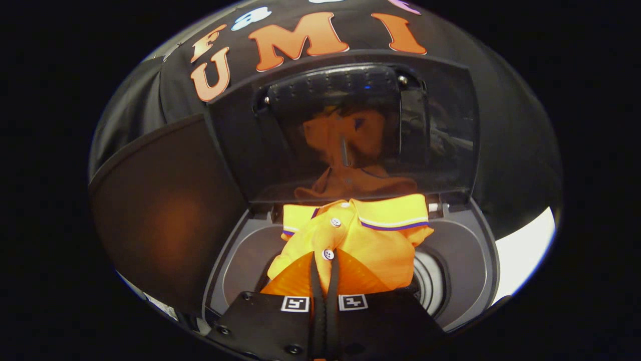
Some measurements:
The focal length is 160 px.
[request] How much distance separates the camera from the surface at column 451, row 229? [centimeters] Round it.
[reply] 17 centimeters.
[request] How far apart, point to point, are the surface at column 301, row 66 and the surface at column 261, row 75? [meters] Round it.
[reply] 0.17 meters.
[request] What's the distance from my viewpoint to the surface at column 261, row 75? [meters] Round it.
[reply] 0.48 meters.
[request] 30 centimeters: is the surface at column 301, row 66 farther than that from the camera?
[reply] Yep.
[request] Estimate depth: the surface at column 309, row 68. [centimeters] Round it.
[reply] 46 centimeters.
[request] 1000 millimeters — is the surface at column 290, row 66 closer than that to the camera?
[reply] Yep.
